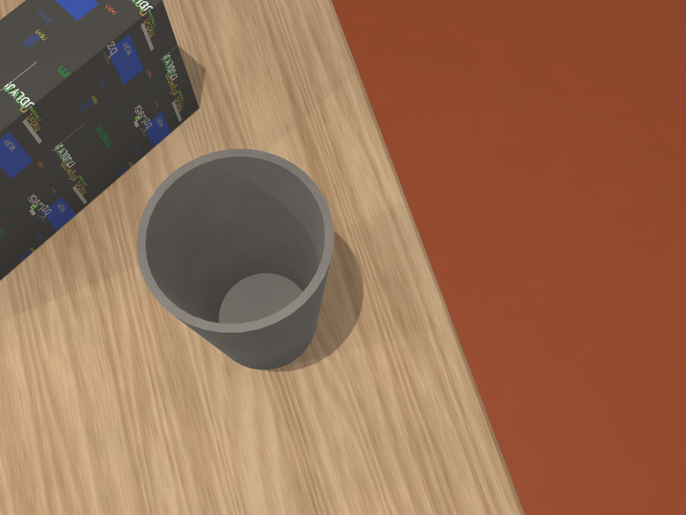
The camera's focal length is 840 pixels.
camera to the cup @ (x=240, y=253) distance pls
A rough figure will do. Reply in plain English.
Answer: The z-distance from the camera to the cup @ (x=240, y=253) is 0.36 m.
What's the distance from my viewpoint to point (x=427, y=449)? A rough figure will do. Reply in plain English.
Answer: From where the picture was taken, point (x=427, y=449) is about 0.36 m away.
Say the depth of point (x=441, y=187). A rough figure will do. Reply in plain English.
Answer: The distance between the lens and point (x=441, y=187) is 1.41 m.
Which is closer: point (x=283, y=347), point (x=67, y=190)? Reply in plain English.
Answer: Of point (x=283, y=347) and point (x=67, y=190), the camera is closer to point (x=283, y=347).
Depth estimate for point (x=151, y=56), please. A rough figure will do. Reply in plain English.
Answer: Point (x=151, y=56) is at a depth of 0.35 m.
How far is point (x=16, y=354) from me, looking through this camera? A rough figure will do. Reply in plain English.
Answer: Measured from the camera, point (x=16, y=354) is 0.37 m away.
